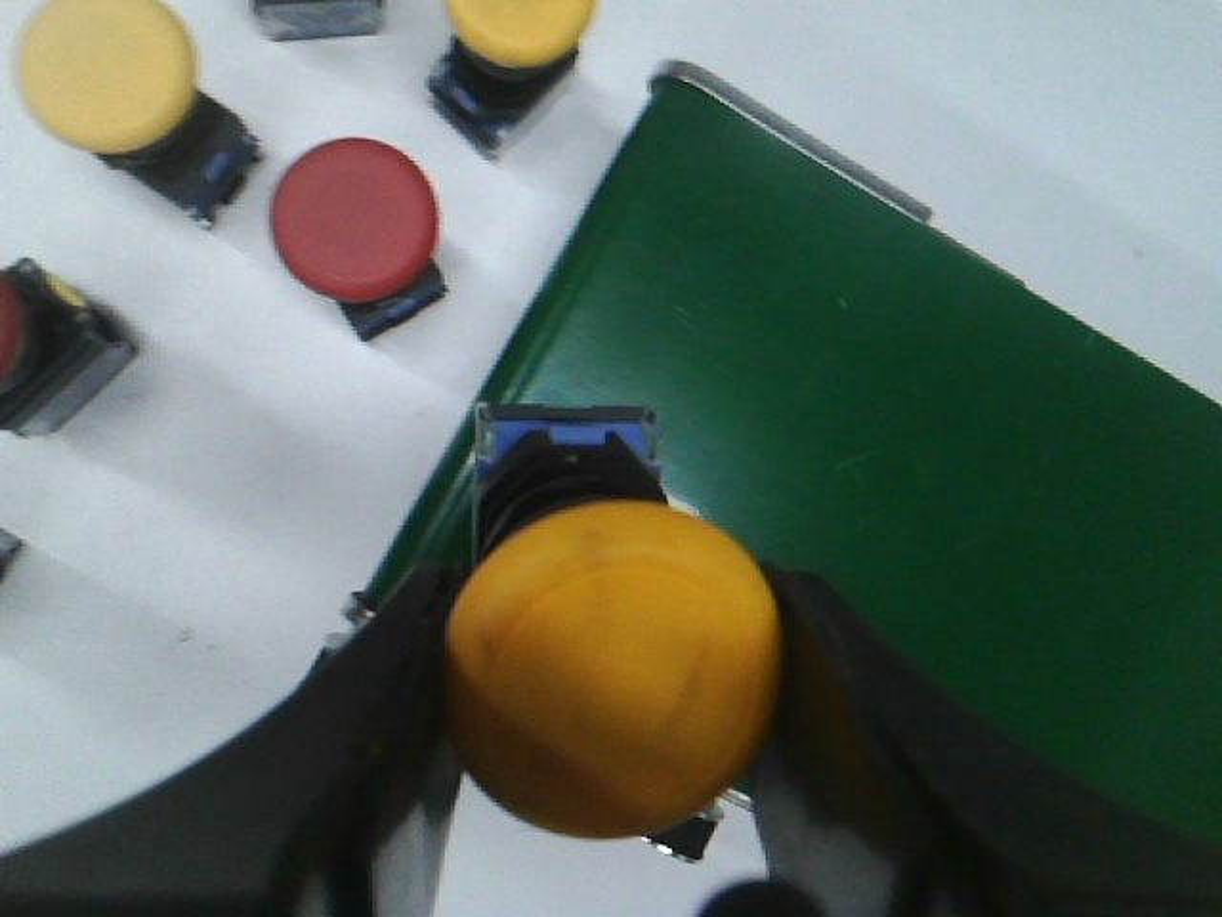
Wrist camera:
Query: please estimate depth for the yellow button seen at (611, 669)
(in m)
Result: 0.100 metres
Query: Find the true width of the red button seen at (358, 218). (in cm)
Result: 3.8 centimetres
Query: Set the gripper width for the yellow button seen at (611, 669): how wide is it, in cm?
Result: 3.7 centimetres
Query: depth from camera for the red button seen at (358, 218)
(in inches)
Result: 8.6 inches
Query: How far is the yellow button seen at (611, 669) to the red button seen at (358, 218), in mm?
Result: 151 millimetres
